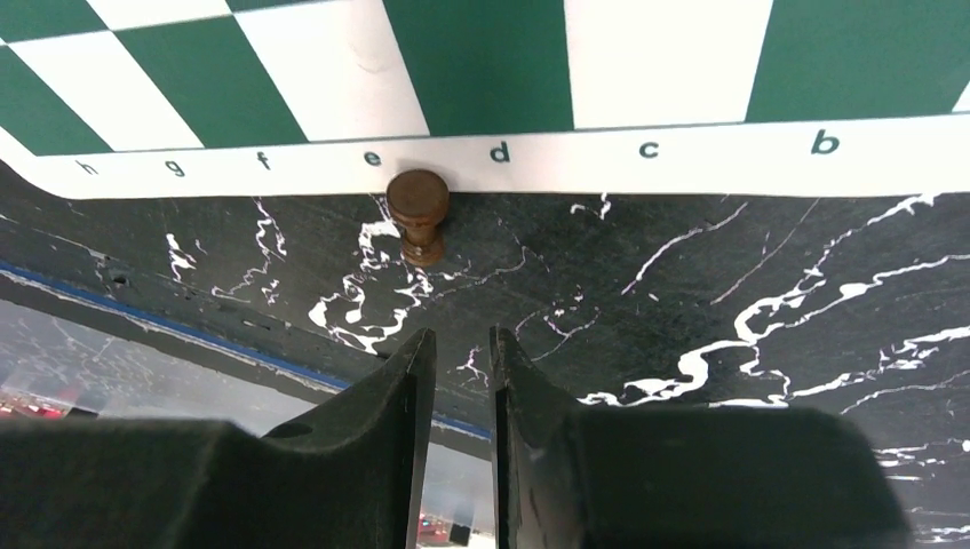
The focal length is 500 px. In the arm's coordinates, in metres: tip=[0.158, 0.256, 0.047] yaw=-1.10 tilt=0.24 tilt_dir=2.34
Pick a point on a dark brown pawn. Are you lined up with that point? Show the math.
Dark brown pawn: at (415, 188)
Where the gripper would land: (483, 253)
Error right in the picture ≈ -0.018 m
Error up in the picture ≈ 0.035 m
Picture right, in the arm's axes = (cos(yaw), sin(yaw)) = (cos(-1.10), sin(-1.10)) = (0.454, -0.891)
Picture up, in the arm's axes = (-sin(yaw), cos(yaw)) = (0.891, 0.454)
Move = error right × picture right + error up × picture up = -0.018 × (0.454, -0.891) + 0.035 × (0.891, 0.454) = (0.023, 0.032) m
Goal = tip + move = (0.158, 0.256) + (0.023, 0.032) = (0.181, 0.288) m
Distance to move = √(0.023² + 0.032²) = 0.039 m
Lined up (within 0.02 m)? 0.039 ≥ 0.02, so no
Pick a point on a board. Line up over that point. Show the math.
Board: at (176, 97)
Where the gripper would land: (483, 253)
Error right in the picture ≈ -0.086 m
Error up in the picture ≈ 0.051 m
Picture right, in the arm's axes = (cos(yaw), sin(yaw)) = (cos(-1.10), sin(-1.10)) = (0.454, -0.891)
Picture up, in the arm's axes = (-sin(yaw), cos(yaw)) = (0.891, 0.454)
Move = error right × picture right + error up × picture up = -0.086 × (0.454, -0.891) + 0.051 × (0.891, 0.454) = (0.006, 0.100) m
Goal = tip + move = (0.158, 0.256) + (0.006, 0.100) = (0.164, 0.356) m
Distance to move = √(0.006² + 0.100²) = 0.100 m
Lined up before the move (within 0.02 m)? 0.100 ≥ 0.02, so no
